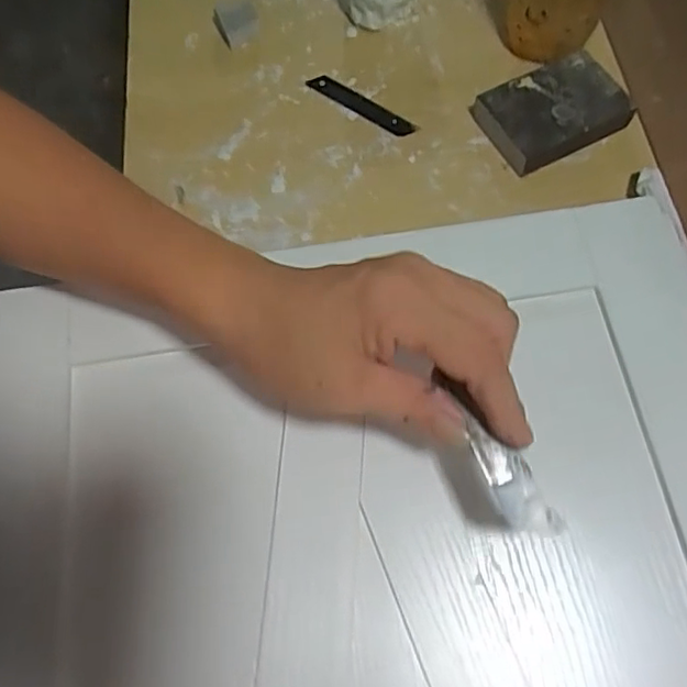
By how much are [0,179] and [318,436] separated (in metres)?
0.188

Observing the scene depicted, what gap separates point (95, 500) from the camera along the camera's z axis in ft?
1.106

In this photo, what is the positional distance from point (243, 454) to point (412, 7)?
40.9 centimetres

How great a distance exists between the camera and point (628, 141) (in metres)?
0.492

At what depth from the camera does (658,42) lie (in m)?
0.521

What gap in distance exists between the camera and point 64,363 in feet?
1.179

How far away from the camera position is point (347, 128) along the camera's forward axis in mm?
511

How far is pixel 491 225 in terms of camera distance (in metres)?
0.377

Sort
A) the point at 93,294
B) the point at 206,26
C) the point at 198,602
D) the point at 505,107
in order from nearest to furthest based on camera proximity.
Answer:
the point at 198,602
the point at 93,294
the point at 505,107
the point at 206,26

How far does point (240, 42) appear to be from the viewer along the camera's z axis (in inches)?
21.48

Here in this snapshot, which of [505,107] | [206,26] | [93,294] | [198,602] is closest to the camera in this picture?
[198,602]

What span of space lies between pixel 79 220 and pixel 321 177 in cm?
23.7

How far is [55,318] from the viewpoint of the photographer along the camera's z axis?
365mm

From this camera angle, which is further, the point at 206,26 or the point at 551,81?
the point at 206,26

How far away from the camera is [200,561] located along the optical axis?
1.083ft

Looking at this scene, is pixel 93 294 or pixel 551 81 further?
pixel 551 81

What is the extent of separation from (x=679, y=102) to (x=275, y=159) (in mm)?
323

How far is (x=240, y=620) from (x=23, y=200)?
21.8cm

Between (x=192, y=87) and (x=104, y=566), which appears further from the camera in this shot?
(x=192, y=87)

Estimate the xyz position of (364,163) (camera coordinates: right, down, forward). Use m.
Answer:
(0.016, -0.140, 0.499)

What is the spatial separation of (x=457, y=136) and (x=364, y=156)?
0.246ft

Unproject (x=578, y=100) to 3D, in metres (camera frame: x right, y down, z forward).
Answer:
(0.178, -0.184, 0.483)

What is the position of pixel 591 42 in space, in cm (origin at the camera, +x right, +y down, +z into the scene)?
(19.6, -23.8, 50.1)
